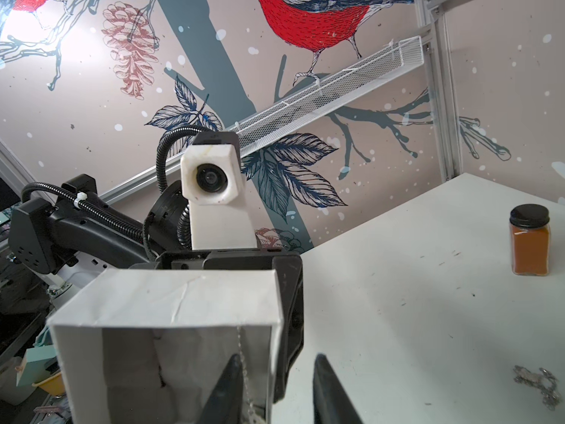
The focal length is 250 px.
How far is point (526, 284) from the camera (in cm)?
40.7
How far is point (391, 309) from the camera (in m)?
0.476
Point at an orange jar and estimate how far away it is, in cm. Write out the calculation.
Pixel: (528, 216)
Endpoints: (530, 204), (530, 275)
Size in the image = 275 - 204 = 71 px
Real size: about 11.0 cm
Depth = focal length * real size / size in the image = 250 * 11.0 / 71 = 38.7 cm
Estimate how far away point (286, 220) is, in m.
0.761
